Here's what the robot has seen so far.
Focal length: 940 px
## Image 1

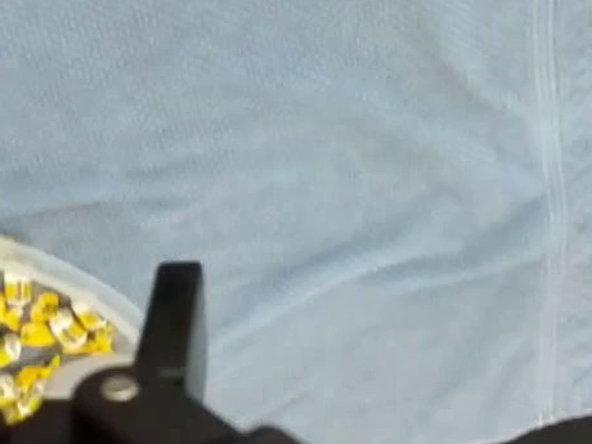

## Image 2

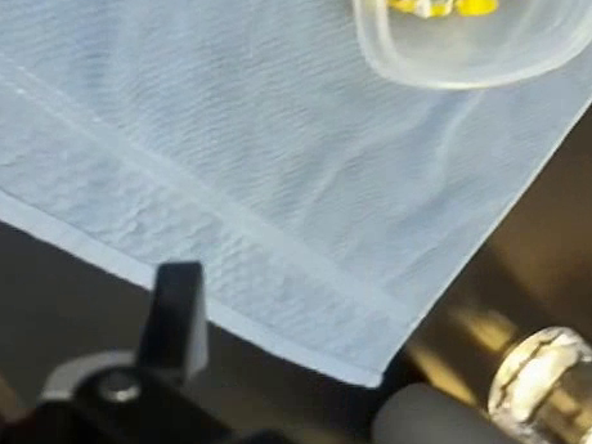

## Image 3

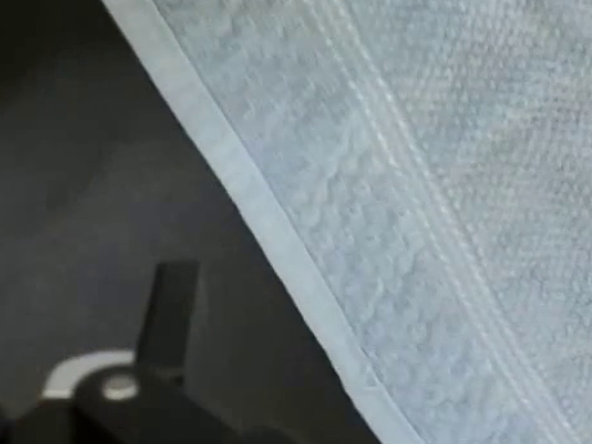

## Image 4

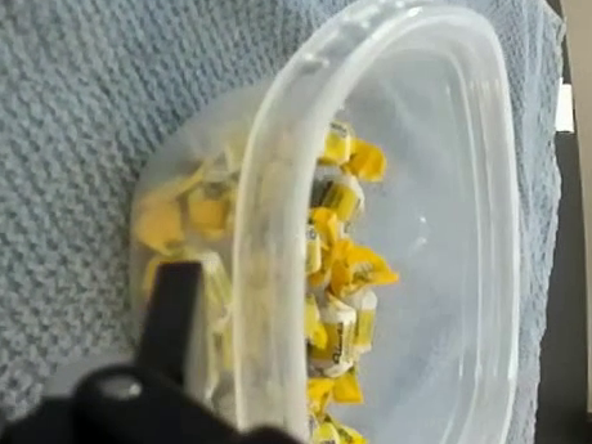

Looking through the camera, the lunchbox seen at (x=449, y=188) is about 43 cm away.
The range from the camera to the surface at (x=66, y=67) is 20 cm.
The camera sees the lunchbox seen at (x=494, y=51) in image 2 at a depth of 50 cm.
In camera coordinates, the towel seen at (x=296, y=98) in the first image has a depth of 51 cm.
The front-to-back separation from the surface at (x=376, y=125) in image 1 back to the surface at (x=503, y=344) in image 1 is 11 cm.
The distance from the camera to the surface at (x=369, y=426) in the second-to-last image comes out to 34 cm.
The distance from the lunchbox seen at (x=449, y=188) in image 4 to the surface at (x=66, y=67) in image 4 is 26 cm.
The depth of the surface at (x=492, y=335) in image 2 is 68 cm.
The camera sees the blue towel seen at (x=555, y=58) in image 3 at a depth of 34 cm.
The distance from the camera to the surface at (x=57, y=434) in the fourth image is 11 cm.
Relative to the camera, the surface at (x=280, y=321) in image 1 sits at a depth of 59 cm.
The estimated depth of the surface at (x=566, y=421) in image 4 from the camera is 71 cm.
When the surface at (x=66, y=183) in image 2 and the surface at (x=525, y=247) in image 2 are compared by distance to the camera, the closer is the surface at (x=66, y=183) in image 2.
